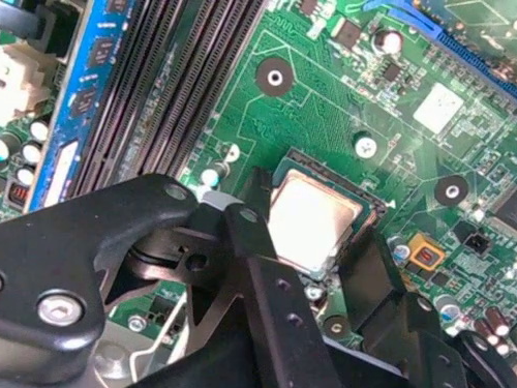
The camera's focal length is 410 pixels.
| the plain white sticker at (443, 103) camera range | 13.5 cm. |
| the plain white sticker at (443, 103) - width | 1.1 cm. |
